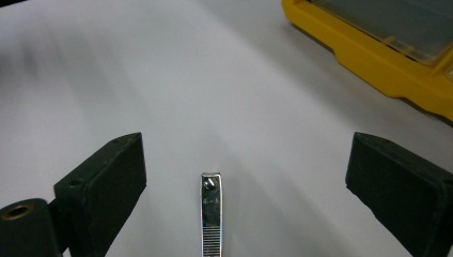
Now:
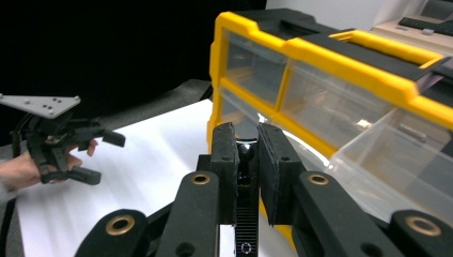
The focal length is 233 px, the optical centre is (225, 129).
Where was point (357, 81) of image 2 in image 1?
out of view
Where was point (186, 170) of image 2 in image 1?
[232, 38]
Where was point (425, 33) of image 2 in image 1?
out of view
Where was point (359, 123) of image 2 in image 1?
out of view
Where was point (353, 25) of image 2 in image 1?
out of view
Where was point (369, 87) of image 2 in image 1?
out of view
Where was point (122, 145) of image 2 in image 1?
out of view
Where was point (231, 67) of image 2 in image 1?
out of view
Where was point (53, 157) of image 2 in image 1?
out of view
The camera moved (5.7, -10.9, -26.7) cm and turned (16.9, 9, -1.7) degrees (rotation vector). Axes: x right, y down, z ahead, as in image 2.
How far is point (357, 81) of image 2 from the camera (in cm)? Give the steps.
Same point in image 1: out of view, so can't triangulate
Estimated depth ~ 21.6 cm
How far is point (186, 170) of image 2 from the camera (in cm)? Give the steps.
Same point in image 1: (232, 38)
Lens distortion: small
Without the rotation = (232, 38) rotated by (-16.9, -9, 1.7) degrees = (197, 110)
Disparity in y = 110 - 170 = -60 px
Pixels from centre = 110 - 129 = -19 px
Depth = (focal length * move down - pixels from centre * move ahead) / disparity = (233 * (-10.9) - (-19) * (-26.7)) / (-60) = (-2539.7 - 507.3) / (-60) = -3047 / (-60) = 50.8 cm
